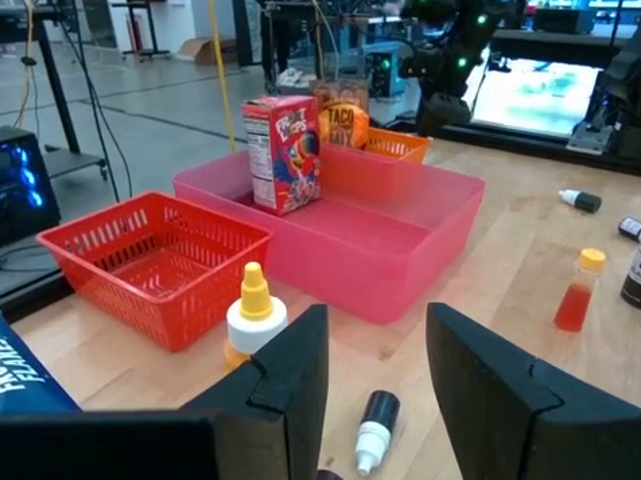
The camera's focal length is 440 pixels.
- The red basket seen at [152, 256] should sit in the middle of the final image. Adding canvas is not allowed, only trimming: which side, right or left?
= right
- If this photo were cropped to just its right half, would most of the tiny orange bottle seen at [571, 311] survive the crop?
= yes
